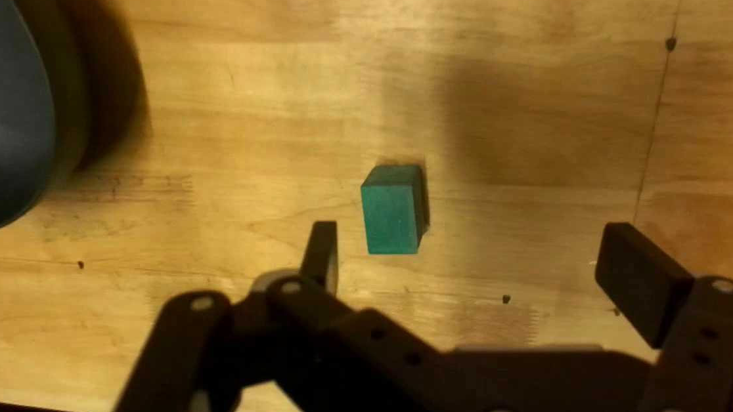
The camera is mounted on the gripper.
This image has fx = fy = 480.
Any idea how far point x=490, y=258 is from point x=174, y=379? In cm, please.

22.9 centimetres

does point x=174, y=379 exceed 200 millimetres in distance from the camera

no

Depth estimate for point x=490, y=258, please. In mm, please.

286 millimetres

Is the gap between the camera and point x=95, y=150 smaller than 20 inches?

yes

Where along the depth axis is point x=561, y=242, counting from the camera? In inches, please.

10.8 inches

